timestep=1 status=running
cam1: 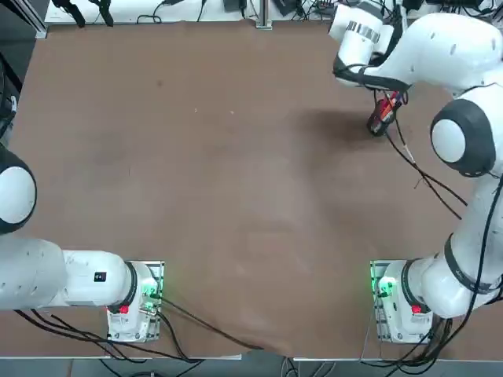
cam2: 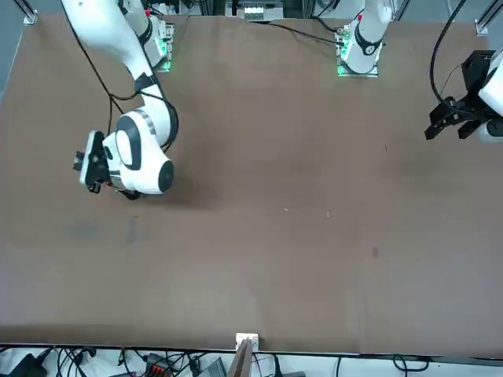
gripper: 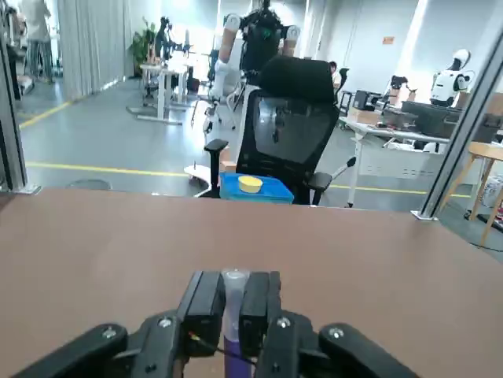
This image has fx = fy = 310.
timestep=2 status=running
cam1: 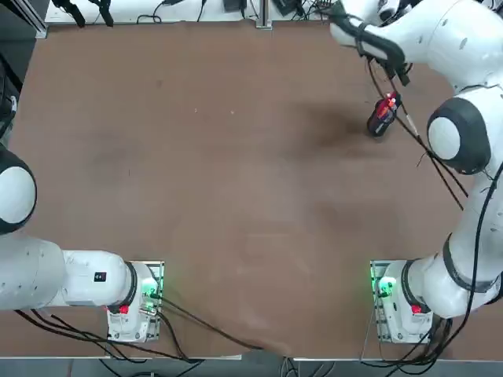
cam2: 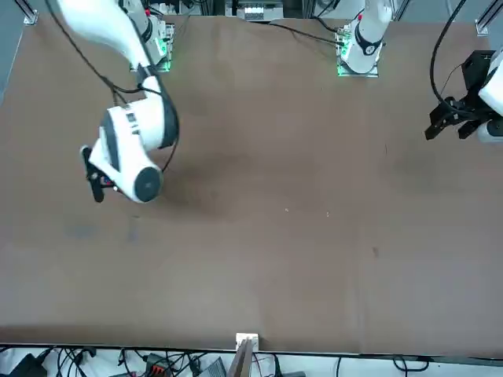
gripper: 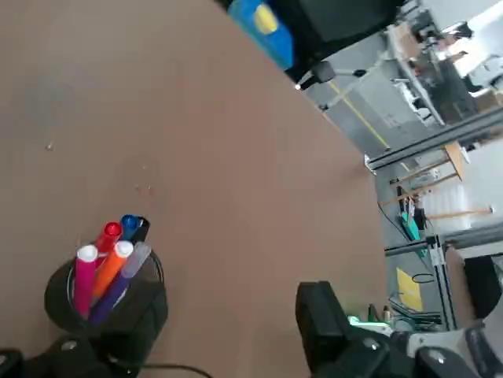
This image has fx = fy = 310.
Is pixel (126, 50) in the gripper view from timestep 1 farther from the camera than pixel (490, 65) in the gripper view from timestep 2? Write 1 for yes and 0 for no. 1
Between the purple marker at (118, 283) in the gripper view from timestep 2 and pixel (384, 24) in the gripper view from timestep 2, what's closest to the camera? the purple marker at (118, 283) in the gripper view from timestep 2
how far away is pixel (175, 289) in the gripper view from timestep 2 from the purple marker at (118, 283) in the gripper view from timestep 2 0.13 m
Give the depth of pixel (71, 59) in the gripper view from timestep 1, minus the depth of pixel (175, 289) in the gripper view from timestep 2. 4.47 m
